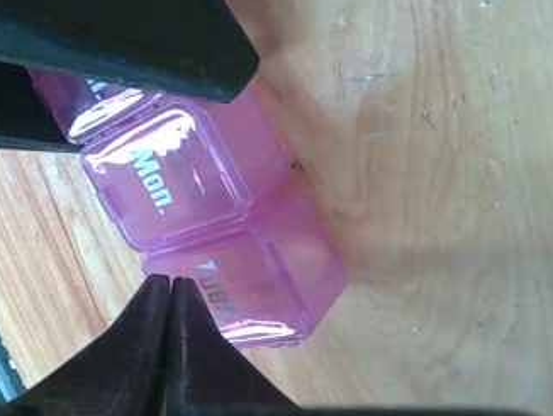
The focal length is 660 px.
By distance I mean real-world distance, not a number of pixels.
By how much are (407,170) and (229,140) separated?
0.119ft

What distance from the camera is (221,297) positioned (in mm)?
143

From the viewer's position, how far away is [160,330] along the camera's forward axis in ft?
0.36

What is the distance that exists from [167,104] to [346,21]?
0.124ft

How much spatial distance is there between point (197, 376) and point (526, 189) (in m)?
0.07

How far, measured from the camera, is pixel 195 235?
139 millimetres

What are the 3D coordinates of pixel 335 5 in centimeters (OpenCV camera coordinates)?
(1.1, -3.8, 12.7)

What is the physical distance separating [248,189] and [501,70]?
0.05 metres

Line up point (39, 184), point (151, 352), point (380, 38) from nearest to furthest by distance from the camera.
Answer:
1. point (151, 352)
2. point (380, 38)
3. point (39, 184)

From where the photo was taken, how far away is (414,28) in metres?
0.12

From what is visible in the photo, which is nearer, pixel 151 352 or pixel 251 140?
pixel 151 352

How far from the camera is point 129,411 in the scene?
0.07 m

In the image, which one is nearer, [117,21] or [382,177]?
[117,21]

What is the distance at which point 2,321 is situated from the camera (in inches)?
9.62

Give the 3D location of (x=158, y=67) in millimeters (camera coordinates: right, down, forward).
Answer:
(-20, -24, 109)

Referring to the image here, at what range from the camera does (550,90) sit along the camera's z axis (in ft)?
0.38

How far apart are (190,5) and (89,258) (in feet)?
0.35

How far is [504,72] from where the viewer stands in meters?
0.12

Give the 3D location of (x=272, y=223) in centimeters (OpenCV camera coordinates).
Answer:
(-0.1, 0.3, 13.5)

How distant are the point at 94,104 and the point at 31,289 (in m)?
0.11

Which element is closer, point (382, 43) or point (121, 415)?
point (121, 415)

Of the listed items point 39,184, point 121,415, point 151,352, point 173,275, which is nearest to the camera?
point 121,415

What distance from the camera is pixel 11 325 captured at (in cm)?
24.2
